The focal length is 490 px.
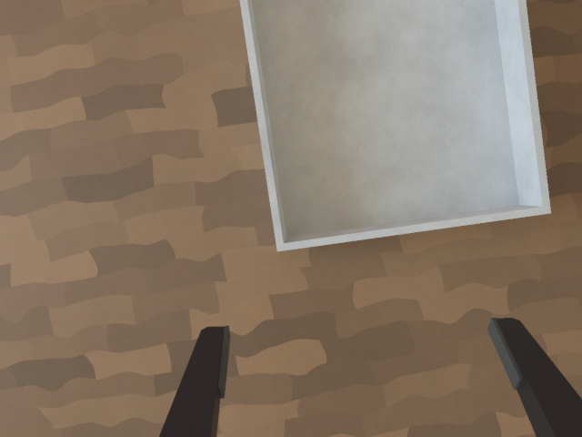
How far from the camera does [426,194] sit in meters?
0.329

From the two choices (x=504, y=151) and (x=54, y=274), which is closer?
(x=504, y=151)

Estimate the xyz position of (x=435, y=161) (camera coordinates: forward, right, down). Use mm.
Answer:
(327, 97, -38)

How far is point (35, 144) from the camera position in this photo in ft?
1.130

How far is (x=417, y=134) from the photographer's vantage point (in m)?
0.327

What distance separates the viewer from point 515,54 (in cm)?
30.0

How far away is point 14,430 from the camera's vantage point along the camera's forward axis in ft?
1.176

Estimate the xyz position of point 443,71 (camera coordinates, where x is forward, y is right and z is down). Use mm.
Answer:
(323, 101, -98)

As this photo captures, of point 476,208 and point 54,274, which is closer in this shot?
point 476,208

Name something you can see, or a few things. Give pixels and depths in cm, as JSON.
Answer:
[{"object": "tray", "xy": [394, 116], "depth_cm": 32.7}]

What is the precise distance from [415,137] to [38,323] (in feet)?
0.977

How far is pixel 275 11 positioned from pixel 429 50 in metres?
0.106

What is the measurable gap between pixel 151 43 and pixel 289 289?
0.643 feet

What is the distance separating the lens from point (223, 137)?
337 mm

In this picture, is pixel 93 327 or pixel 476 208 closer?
pixel 476 208

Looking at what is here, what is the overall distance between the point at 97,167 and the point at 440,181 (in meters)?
0.238

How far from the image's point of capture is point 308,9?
326 millimetres

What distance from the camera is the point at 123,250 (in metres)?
0.346
